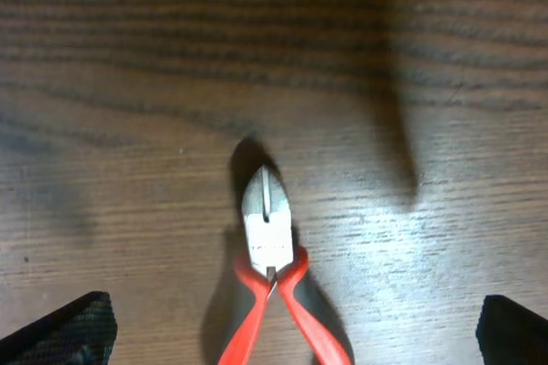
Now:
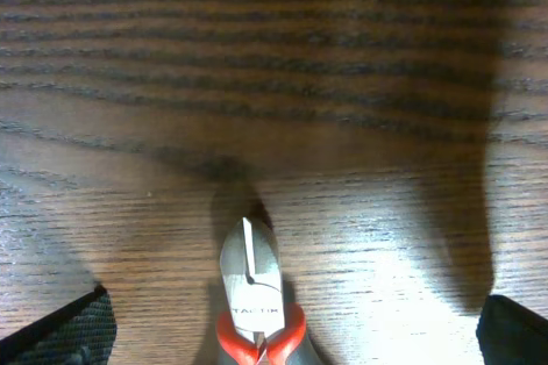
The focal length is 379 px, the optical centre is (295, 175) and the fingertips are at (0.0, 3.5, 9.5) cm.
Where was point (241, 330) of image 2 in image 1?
[256, 265]
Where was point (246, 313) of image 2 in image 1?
[260, 249]
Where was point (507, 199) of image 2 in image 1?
[467, 152]
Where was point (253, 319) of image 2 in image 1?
[267, 253]
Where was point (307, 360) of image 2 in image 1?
[310, 295]
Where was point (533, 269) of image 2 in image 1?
[489, 212]
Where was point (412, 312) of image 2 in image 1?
[393, 252]
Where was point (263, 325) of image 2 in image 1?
[275, 259]
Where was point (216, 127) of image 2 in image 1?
[240, 93]
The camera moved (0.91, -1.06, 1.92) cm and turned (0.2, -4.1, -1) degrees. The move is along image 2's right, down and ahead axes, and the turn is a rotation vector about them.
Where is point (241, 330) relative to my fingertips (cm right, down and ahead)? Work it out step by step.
Same point in image 1: (256, 265)
Lens distortion: small
With the camera's turn undone = (256, 265) rotated by (-0.2, 4.1, 1) degrees = (282, 265)
Shift in y = 265 - 330 = -65 px
Pixels from centre = 265 - 175 = 90 px
Depth = (focal length × move down - pixels from centre × move ahead) / shift = (379 × (-1.06) - 90 × 1.92) / (-65) = (-401.74 - 172.8) / (-65) = -574.54 / (-65) = 8.8 cm
Right of the camera = (x - centre x) × depth / focal length = (241 - 295) × 8.8 / 379 = -1.3 cm
Down from the camera = (y - centre y) × depth / focal length = (330 - 175) × 8.8 / 379 = 3.6 cm
From the fingertips = (right, down, depth) - fingertips = (-1.3, 3.6, 8.8) - (0.0, 3.5, 9.5) = (-1.3, 0.1, -0.7) cm
Between the fingers? yes
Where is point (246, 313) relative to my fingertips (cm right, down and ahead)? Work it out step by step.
Same point in image 1: (260, 249)
Lens distortion: small
With the camera's turn undone = (260, 249) rotated by (-0.2, 4.1, 1) degrees = (286, 250)
Shift in y = 250 - 313 = -63 px
Pixels from centre = 250 - 175 = 75 px
Depth = (focal length × move down - pixels from centre × move ahead) / shift = (379 × (-1.06) - 75 × 1.92) / (-63) = (-401.74 - 144) / (-63) = -545.74 / (-63) = 8.7 cm
Right of the camera = (x - centre x) × depth / focal length = (246 - 295) × 8.7 / 379 = -1.1 cm
Down from the camera = (y - centre y) × depth / focal length = (313 - 175) × 8.7 / 379 = 3.2 cm
From the fingertips = (right, down, depth) - fingertips = (-1.1, 3.2, 8.7) - (0.0, 3.5, 9.5) = (-1.1, -0.3, -0.8) cm
Between the fingers? yes
